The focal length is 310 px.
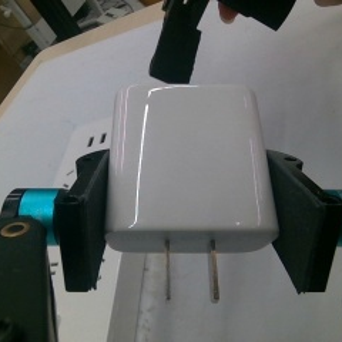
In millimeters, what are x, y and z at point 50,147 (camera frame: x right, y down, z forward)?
(-147, -29, 371)

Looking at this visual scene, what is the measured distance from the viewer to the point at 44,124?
1.359 ft

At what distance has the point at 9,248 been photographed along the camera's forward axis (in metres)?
0.06

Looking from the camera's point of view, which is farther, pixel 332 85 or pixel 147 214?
pixel 332 85

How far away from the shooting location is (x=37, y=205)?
81 mm

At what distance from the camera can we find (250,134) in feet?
0.33

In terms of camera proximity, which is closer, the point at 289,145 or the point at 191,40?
the point at 191,40

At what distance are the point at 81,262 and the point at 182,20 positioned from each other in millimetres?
142

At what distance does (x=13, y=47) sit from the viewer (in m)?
2.51

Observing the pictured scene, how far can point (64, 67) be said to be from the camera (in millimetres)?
513

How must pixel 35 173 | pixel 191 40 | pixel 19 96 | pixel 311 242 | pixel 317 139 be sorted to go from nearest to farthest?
1. pixel 311 242
2. pixel 191 40
3. pixel 317 139
4. pixel 35 173
5. pixel 19 96

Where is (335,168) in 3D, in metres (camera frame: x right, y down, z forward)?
(0.107, -0.001, 0.205)

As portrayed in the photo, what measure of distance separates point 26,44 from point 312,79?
2.92 m

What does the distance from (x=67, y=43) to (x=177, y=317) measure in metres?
0.56

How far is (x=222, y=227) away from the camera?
0.09 meters

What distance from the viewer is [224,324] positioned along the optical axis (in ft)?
0.57

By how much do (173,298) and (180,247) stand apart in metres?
0.12
